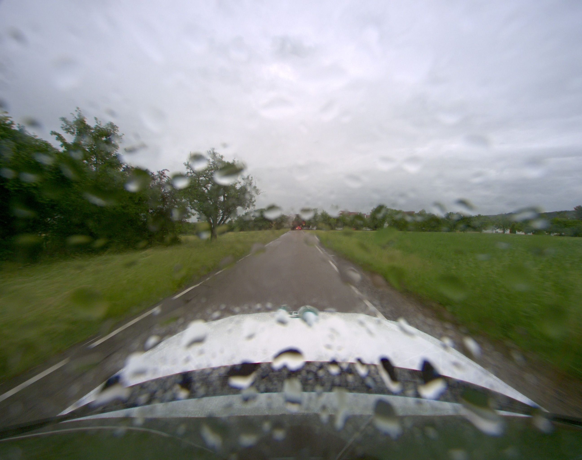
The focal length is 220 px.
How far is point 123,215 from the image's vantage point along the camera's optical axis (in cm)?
1367

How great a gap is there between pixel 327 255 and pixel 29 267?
41.1 ft

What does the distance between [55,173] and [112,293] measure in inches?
383

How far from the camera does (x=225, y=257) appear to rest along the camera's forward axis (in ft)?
28.9

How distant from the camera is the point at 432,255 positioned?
8.85 m

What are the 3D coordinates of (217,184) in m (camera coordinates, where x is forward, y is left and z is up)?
(17.37, 6.18, 3.45)

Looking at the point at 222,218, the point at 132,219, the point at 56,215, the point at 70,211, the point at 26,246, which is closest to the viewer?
the point at 26,246

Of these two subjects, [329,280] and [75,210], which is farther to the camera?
[75,210]

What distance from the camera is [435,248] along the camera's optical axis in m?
10.4

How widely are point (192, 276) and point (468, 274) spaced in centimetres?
747

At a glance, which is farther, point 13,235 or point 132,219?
point 132,219

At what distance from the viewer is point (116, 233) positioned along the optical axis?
14.5 meters

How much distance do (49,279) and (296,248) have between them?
1186 centimetres

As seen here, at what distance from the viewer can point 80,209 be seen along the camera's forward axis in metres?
11.5

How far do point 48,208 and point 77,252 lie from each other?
13.7ft

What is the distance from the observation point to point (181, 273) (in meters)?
6.46

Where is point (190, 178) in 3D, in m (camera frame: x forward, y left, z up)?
(15.91, 7.67, 3.59)

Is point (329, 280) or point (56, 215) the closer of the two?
point (329, 280)

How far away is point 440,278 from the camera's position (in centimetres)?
500

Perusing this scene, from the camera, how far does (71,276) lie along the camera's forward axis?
20.9 ft

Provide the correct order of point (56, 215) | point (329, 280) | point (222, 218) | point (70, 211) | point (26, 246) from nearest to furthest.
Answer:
point (329, 280), point (26, 246), point (70, 211), point (56, 215), point (222, 218)

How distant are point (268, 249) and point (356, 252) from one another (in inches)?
264

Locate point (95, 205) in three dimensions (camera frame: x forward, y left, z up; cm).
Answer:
(1212, 1109, 127)
